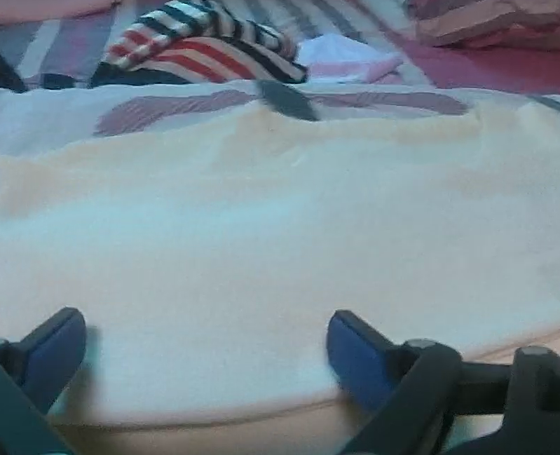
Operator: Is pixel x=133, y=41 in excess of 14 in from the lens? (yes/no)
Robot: yes
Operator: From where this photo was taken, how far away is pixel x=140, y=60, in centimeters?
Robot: about 74 cm
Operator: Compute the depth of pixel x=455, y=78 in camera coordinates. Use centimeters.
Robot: about 108 cm
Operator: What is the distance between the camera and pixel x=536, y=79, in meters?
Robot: about 1.11 m
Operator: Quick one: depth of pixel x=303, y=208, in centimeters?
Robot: about 24 cm
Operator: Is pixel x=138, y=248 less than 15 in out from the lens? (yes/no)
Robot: yes
